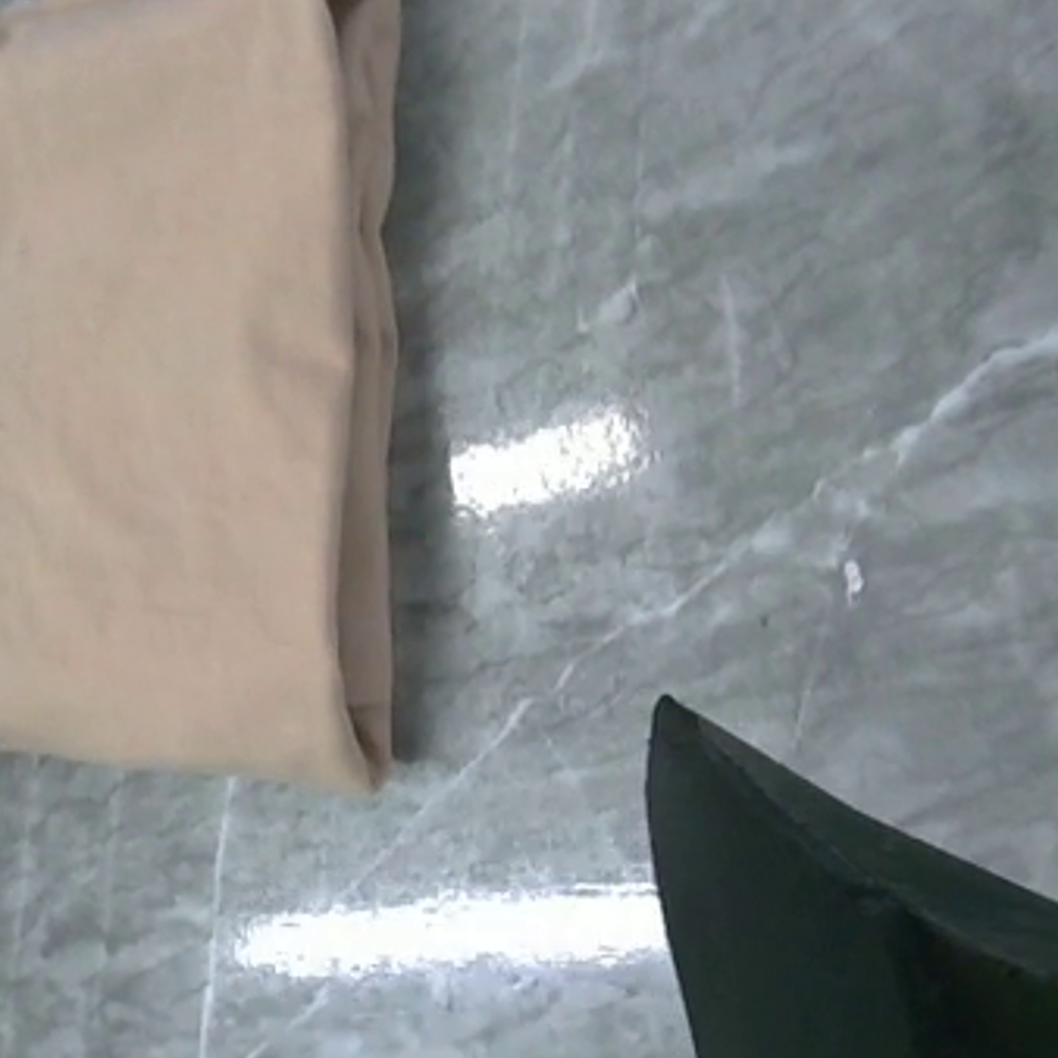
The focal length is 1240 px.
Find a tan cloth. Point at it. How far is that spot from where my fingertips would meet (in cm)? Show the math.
Where the fingertips would meet: pixel (305, 735), depth ≈ 14.9 cm
Tan cloth: pixel (70, 493), depth ≈ 33.5 cm
Ahead = object depth − fingertip depth = 33.5 − 14.9 = 18.6 cm
Right of the fingertips ≈ -7.1 cm
Down from the fingertips ≈ -4.3 cm
Total distance = √(ahead² + right² + down²) = √(18.6² + (-7.1)² + (-4.3)²) = 20.4 cm
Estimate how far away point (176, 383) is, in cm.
31.5
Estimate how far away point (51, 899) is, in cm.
39.5
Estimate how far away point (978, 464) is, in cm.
26.1
